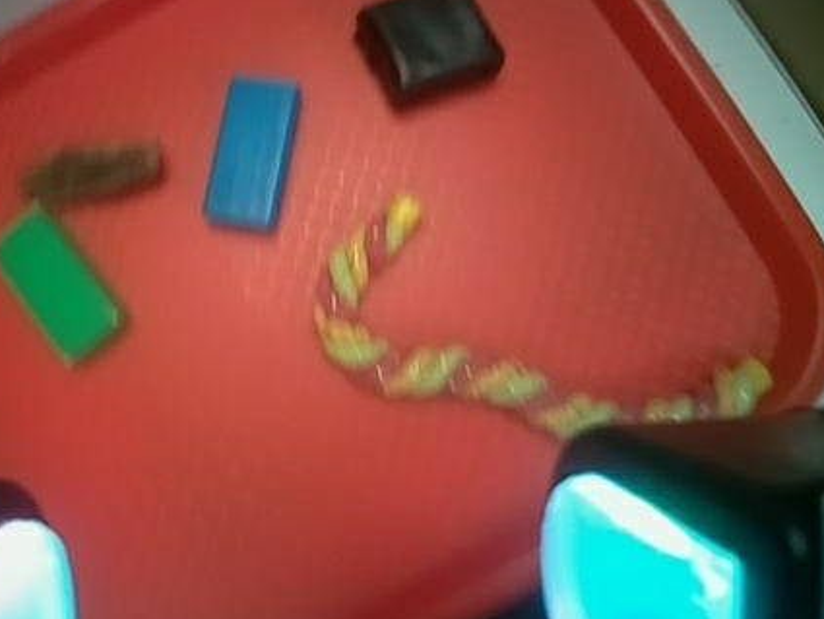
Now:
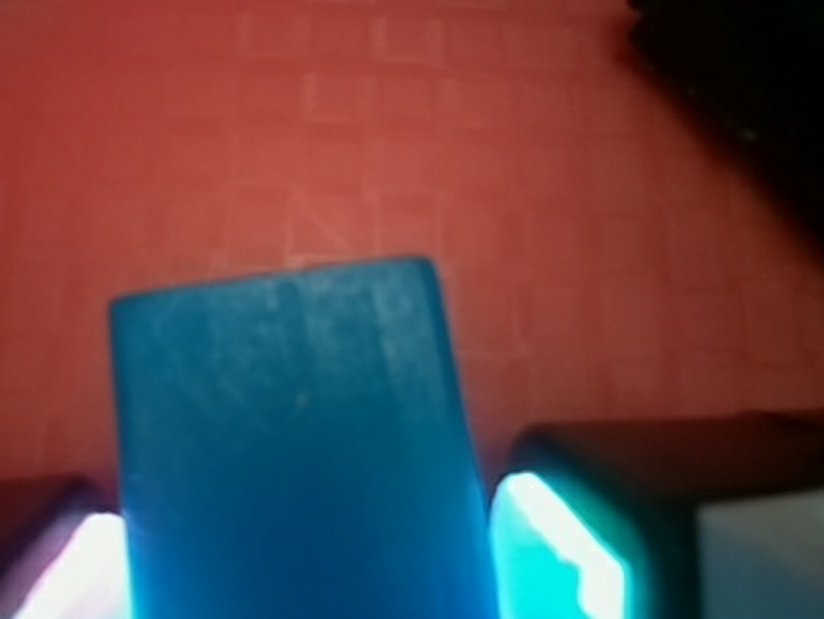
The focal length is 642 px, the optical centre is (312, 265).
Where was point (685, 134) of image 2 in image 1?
[367, 67]
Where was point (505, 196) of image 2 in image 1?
[310, 74]
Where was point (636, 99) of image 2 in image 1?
[356, 55]
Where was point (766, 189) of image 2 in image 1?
[386, 86]
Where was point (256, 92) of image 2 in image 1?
[253, 35]
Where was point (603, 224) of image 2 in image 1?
[334, 86]
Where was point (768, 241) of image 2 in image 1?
[381, 100]
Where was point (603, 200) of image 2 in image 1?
[336, 80]
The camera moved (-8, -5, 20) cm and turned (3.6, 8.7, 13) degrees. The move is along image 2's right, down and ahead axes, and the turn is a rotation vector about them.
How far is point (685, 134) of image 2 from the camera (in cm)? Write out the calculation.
Same point in image 1: (367, 67)
Lens distortion: too large to triangulate
Depth ≈ 7.6 cm
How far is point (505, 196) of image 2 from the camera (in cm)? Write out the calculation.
Same point in image 1: (310, 74)
Lens distortion: small
With the camera's turn undone = (310, 74) rotated by (-3.6, -8.7, -13) degrees = (175, 130)
Disparity in x = 175 − 505 = -330 px
Pixels from centre = 175 − 312 = -137 px
Depth = (focal length × move right − pixels from centre × move ahead) ÷ disparity = (642 × (-8) − (-137) × 20) ÷ (-330) = (-5136 − (-2740)) ÷ (-330) = -2396 ÷ (-330) = 7.3 cm
